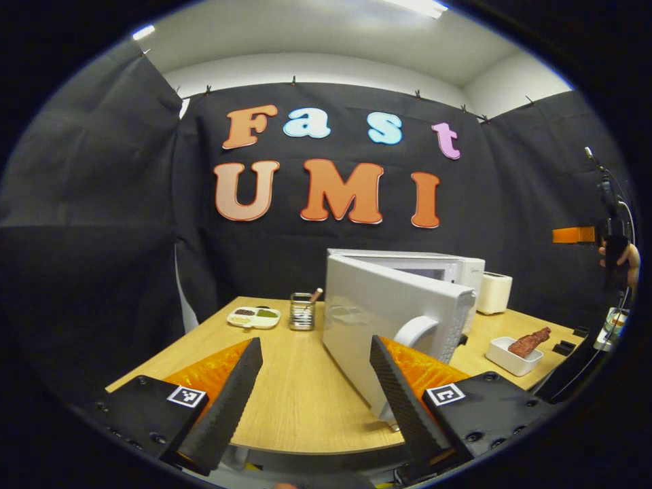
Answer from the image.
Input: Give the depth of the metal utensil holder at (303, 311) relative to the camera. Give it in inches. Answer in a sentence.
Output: The metal utensil holder at (303, 311) sits 25.0 inches from the camera.
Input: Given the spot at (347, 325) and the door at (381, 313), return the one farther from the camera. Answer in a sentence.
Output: Between the door at (381, 313) and the spot at (347, 325), the one that lies farther from the camera is the spot at (347, 325).
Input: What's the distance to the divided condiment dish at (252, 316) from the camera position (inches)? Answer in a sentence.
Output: In camera coordinates, the divided condiment dish at (252, 316) has a depth of 25.1 inches.
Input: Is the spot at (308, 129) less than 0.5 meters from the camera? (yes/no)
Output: No.
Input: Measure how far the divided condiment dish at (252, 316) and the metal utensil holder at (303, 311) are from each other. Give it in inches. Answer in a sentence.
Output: In the real scene, the divided condiment dish at (252, 316) and the metal utensil holder at (303, 311) are separated by 6.6 inches, point to point.
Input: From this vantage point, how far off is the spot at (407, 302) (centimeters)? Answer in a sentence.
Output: Looking through the camera, the spot at (407, 302) is about 22.3 centimeters away.
